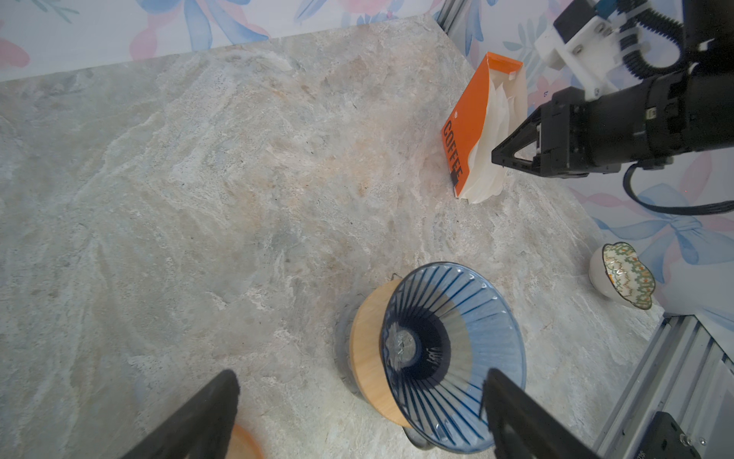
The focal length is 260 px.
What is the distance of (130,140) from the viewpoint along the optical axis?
303mm

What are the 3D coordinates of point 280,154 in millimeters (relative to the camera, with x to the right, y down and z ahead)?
(-111, -101, 350)

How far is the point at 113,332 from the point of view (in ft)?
0.79

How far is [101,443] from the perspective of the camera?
212mm

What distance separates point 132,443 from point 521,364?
313 mm

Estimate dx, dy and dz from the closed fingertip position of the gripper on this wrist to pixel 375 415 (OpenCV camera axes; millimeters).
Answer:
(15, 129, 179)

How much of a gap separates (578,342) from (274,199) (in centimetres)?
46.9

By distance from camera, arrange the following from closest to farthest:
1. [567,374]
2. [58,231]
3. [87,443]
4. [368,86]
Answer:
[87,443] < [58,231] < [567,374] < [368,86]

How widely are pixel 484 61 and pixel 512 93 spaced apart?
0.177 ft

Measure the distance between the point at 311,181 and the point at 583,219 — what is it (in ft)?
1.61

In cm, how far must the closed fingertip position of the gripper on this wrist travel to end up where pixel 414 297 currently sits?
10.2

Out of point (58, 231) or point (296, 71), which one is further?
point (296, 71)

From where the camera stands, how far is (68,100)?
0.30 meters

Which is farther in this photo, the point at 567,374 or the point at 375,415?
the point at 567,374

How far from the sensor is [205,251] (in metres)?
0.28

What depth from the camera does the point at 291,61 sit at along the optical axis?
41.3 cm

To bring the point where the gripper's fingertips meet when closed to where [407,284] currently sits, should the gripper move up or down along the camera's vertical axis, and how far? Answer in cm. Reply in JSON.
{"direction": "up", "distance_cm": 2.1}

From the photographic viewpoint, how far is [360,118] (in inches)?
16.21

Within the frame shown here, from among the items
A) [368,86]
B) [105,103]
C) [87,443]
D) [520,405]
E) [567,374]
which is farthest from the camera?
[368,86]

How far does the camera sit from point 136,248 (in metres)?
0.27

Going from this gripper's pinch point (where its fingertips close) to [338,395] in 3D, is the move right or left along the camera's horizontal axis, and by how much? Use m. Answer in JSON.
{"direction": "left", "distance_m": 0.024}

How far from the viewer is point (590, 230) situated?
18.41 inches

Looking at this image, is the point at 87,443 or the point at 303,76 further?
the point at 303,76

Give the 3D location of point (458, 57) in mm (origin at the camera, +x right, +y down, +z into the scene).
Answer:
(205, -349, 544)

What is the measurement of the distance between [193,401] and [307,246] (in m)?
0.24

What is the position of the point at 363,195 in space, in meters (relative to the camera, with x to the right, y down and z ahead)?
(0.002, -0.050, 0.363)

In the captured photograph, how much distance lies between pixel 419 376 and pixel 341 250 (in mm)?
168
